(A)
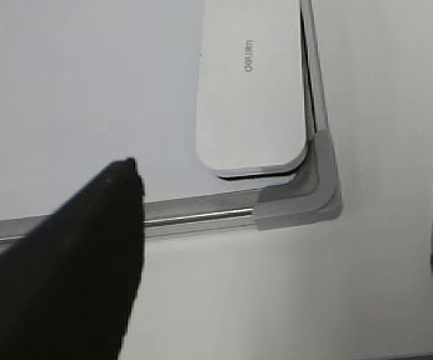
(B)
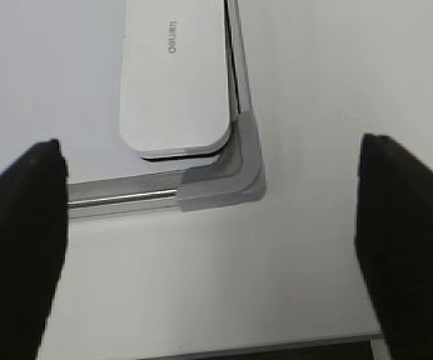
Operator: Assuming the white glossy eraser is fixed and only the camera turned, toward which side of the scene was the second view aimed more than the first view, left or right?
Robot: Right.
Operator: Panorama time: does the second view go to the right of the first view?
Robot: Yes.
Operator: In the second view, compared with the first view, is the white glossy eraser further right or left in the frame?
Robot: Left.
